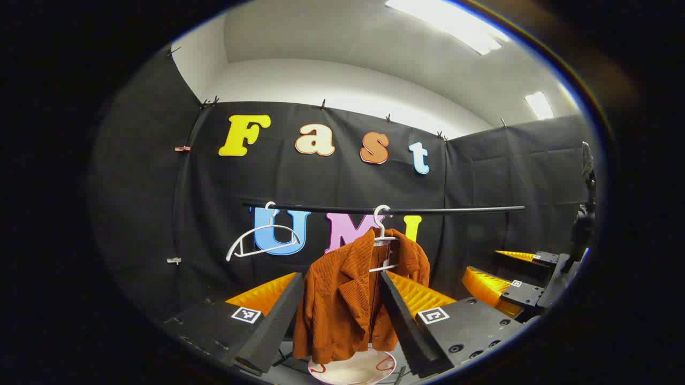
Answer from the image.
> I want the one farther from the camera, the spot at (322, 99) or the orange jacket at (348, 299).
spot at (322, 99)
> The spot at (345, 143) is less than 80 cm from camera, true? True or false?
false
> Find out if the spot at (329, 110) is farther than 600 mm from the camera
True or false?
true
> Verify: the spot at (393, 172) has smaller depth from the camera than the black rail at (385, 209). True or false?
false
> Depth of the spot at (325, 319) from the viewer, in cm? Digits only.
33.4
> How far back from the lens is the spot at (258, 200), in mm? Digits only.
819
